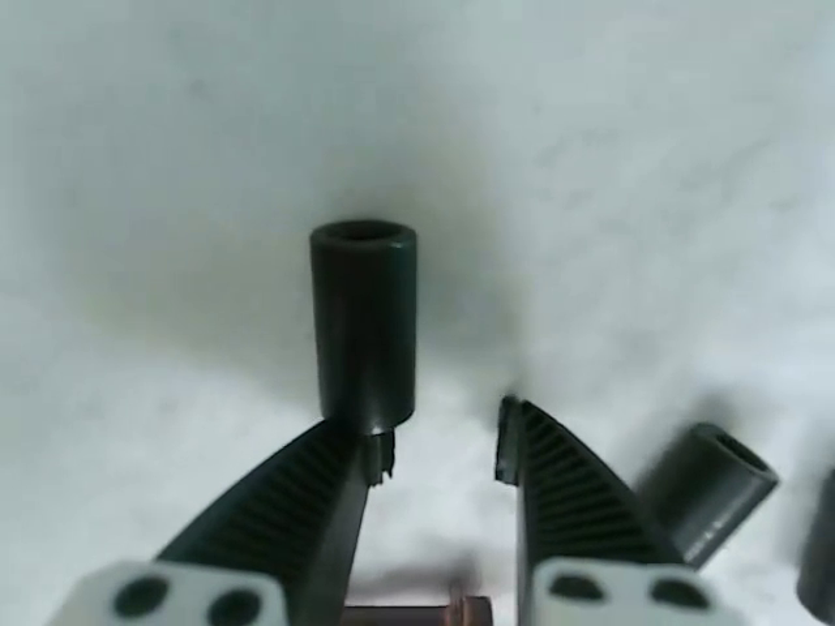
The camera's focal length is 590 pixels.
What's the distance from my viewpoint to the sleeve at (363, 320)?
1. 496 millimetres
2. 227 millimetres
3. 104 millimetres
3.

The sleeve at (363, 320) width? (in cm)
1.8 centimetres

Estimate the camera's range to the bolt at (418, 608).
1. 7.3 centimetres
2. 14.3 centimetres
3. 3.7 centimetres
2.

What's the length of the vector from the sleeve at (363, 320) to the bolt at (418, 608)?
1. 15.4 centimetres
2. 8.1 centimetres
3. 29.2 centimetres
2.

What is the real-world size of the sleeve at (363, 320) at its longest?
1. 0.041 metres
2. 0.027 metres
1.

